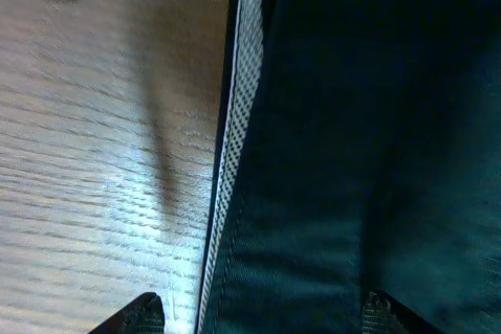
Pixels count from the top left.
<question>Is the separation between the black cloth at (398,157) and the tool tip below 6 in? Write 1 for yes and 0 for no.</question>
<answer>1</answer>
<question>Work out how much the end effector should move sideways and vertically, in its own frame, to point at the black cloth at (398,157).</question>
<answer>right 1.8 in, then up 1.2 in</answer>
